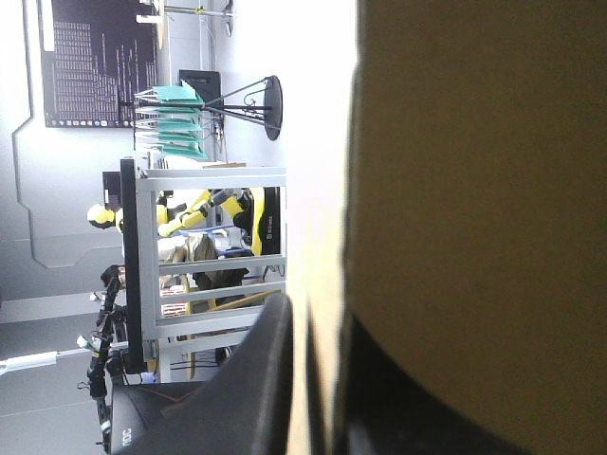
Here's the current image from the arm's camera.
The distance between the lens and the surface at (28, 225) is 14.9 ft.
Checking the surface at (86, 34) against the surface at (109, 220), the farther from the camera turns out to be the surface at (86, 34).
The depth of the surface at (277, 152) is 10.6 ft.
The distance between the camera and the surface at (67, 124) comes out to 14.9 ft.
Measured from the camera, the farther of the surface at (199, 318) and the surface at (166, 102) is the surface at (166, 102).
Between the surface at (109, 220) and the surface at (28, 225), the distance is 6.2 ft.
